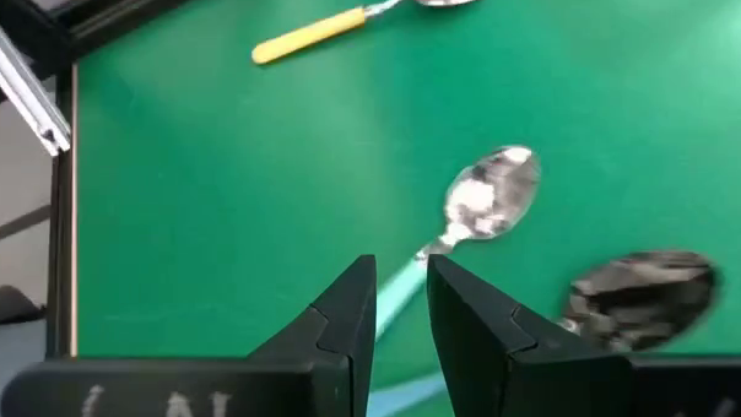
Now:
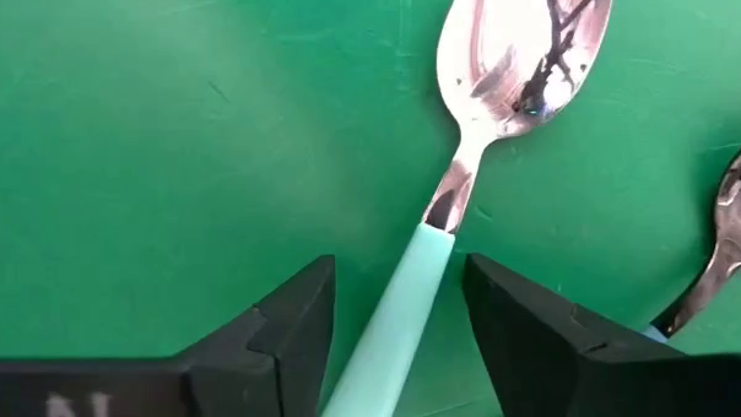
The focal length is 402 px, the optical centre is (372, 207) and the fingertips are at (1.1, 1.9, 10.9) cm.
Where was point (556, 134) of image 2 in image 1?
[500, 249]
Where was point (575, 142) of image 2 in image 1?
[510, 256]
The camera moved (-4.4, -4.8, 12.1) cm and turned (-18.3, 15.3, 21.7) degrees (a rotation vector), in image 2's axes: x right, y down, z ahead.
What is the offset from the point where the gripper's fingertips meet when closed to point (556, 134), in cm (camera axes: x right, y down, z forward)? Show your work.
Same point in image 1: (500, 249)
Lens distortion: small
Corrected for the turn = (500, 249) rotated by (18.3, -15.3, -21.7) degrees = (374, 92)
Parallax in x = 374 - 556 = -182 px
Pixels from centre = 374 - 372 = 2 px
Depth = (focal length × move right - pixels from centre × move ahead) / parallax = (402 × (-4.4) - 2 × 12.1) / (-182) = (-1768.8 - 24.2) / (-182) = -1793 / (-182) = 9.9 cm
Right of the camera = (x - centre x) × depth / focal length = (556 - 372) × 9.9 / 402 = 4.5 cm
Down from the camera = (y - centre y) × depth / focal length = (134 - 207) × 9.9 / 402 = -1.8 cm
From the fingertips = (right, down, depth) - fingertips = (4.5, -1.8, 9.9) - (1.1, 1.9, 10.9) = (3.4, -3.7, -1.0) cm
Would the fingertips close on that exact spot? no
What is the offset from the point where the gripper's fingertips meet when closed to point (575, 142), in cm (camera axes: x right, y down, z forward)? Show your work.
Same point in image 1: (510, 256)
Lens distortion: small
Corrected for the turn = (510, 256) rotated by (18.3, -15.3, -21.7) degrees = (385, 96)
Parallax in x = 385 - 575 = -190 px
Pixels from centre = 385 - 372 = 13 px
Depth = (focal length × move right - pixels from centre × move ahead) / parallax = (402 × (-4.4) - 13 × 12.1) / (-190) = (-1768.8 - 157.3) / (-190) = -1926.1 / (-190) = 10.1 cm
Right of the camera = (x - centre x) × depth / focal length = (575 - 372) × 10.1 / 402 = 5.1 cm
Down from the camera = (y - centre y) × depth / focal length = (142 - 207) × 10.1 / 402 = -1.6 cm
From the fingertips = (right, down, depth) - fingertips = (5.1, -1.6, 10.1) - (1.1, 1.9, 10.9) = (4.0, -3.5, -0.8) cm
Would the fingertips close on that exact spot? no
